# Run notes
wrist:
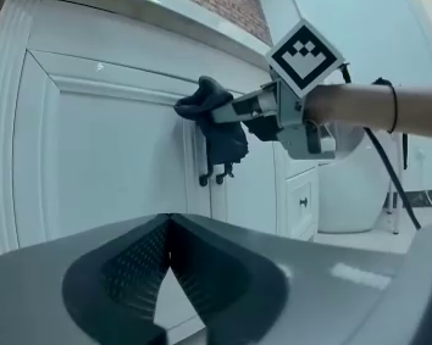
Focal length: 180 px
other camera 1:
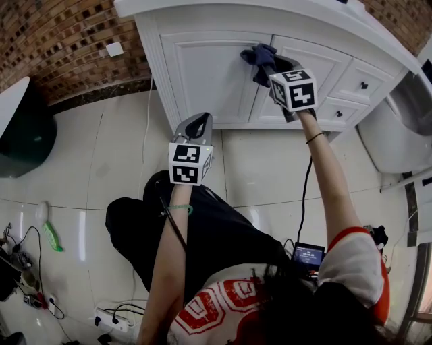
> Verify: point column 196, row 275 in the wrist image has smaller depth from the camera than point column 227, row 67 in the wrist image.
Yes.
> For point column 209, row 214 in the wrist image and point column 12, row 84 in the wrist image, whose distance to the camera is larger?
Point column 209, row 214 in the wrist image.
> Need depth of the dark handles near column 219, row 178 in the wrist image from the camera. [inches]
Roughly 12.7 in.
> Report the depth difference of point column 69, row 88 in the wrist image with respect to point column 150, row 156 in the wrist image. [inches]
Roughly -3.5 in.
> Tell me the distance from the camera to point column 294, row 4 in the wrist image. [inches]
Roughly 48.8 in.
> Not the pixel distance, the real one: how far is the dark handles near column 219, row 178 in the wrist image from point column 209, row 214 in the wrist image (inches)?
Roughly 2.5 in.
